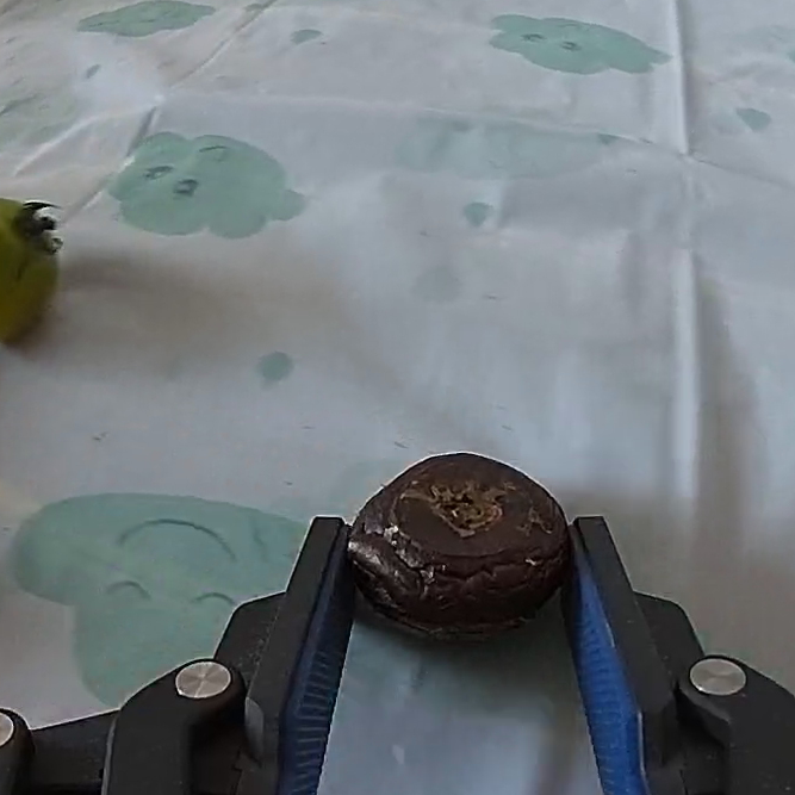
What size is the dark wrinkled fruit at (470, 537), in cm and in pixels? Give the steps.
Physical size ~ 3.1 cm
Endpoints: (389, 619), (529, 479)
Size in pixels = sqrt((529 - 389)**2 + (619 - 479)**2) = 198 px
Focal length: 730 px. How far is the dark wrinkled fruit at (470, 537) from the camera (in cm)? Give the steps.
Depth = focal length * physical size / size in pixels = 730 * 3.1 / 198 = 11.4 cm
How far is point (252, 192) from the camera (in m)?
0.196
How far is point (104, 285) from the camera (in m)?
0.174
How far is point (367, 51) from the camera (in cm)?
24.6
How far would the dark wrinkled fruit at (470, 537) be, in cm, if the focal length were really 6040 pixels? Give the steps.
Depth = focal length * physical size / size in pixels = 6040 * 3.1 / 198 = 94.6 cm
